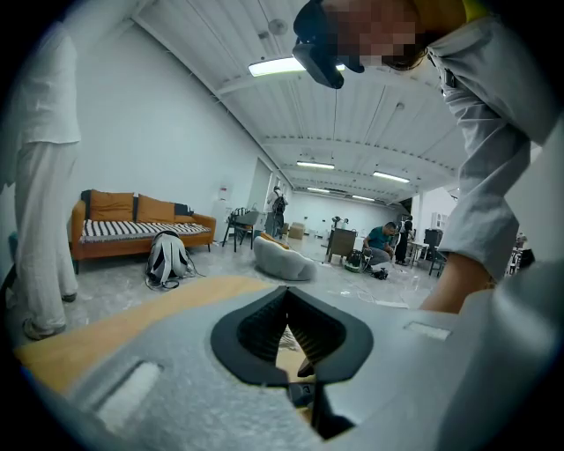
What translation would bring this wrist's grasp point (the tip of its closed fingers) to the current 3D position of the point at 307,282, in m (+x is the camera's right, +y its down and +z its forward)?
(0.302, 0.710, 1.485)

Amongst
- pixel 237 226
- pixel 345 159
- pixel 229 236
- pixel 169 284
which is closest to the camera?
pixel 169 284

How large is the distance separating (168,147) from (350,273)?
11.676 ft

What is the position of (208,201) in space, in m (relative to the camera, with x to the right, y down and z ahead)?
(-1.475, -0.416, 2.400)

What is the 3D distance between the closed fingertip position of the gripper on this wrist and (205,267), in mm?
1662

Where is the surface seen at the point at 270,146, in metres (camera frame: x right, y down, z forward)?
(-0.418, -2.358, 3.803)

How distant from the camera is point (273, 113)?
2.354 m

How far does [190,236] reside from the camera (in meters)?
1.471

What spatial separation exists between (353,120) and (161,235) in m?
3.431

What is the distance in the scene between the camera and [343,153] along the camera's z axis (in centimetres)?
336.3

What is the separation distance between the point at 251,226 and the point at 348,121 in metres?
2.842

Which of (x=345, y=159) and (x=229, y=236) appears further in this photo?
(x=345, y=159)

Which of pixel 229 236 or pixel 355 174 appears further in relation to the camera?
pixel 355 174

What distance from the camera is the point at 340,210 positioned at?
5052 mm

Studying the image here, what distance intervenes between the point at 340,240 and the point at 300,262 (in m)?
1.544

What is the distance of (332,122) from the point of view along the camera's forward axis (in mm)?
2308

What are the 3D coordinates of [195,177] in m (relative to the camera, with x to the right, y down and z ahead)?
(-1.530, -0.780, 2.001)

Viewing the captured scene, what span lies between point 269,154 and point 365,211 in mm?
4250

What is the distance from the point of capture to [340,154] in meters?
3.433

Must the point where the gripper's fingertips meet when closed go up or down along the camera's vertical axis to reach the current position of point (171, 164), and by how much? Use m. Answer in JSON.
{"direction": "up", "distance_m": 0.914}

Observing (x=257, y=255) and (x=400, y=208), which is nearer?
(x=257, y=255)

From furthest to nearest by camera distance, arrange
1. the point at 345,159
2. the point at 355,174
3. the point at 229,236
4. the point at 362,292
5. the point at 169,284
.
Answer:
the point at 355,174 → the point at 345,159 → the point at 229,236 → the point at 362,292 → the point at 169,284

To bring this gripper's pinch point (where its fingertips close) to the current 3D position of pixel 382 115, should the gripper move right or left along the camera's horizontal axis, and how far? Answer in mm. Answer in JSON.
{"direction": "right", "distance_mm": 1775}

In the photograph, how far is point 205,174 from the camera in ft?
7.219

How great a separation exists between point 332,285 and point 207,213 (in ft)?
8.277

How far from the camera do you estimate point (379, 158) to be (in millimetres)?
3026

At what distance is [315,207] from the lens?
5.184 meters
